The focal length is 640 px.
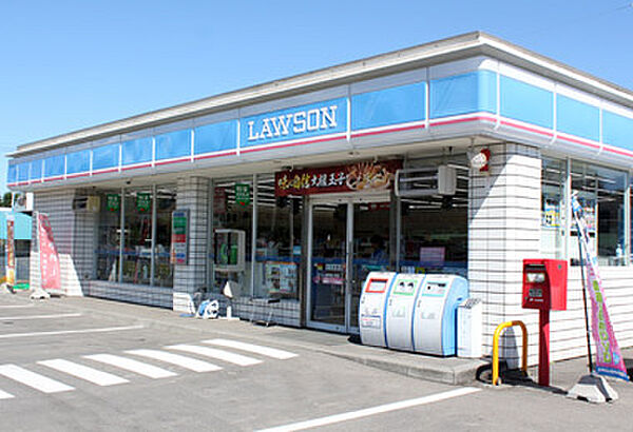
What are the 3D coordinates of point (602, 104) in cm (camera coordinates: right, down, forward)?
(488, -190, 1091)

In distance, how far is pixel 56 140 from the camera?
18.5m

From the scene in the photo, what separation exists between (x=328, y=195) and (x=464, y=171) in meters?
3.06

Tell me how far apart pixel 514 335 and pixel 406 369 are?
1.71 meters

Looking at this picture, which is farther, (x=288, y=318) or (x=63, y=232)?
(x=63, y=232)

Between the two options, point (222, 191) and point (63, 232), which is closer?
point (222, 191)

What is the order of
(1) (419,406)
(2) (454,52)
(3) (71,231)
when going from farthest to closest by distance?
(3) (71,231)
(2) (454,52)
(1) (419,406)

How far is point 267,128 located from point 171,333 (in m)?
4.49

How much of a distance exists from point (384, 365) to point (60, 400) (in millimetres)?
4299

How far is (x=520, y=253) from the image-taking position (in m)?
9.38

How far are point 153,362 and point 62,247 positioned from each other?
11.5m

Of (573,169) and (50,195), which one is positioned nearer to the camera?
(573,169)

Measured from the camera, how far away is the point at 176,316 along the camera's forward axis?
46.9 ft

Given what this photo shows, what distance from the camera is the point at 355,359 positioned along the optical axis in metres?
9.53

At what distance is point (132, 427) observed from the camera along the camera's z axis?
6.33 metres

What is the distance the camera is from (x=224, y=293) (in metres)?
13.7

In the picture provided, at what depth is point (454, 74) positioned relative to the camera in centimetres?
902

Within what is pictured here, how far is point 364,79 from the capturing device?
400 inches

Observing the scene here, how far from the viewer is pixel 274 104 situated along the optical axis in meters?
11.7

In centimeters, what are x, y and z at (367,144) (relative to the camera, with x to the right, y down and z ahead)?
(81, -112, 1011)

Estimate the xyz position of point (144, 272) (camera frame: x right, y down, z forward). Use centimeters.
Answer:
(-467, 153, 1734)

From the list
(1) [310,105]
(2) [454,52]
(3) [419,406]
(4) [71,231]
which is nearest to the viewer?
(3) [419,406]

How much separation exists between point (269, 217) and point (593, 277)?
7277 millimetres
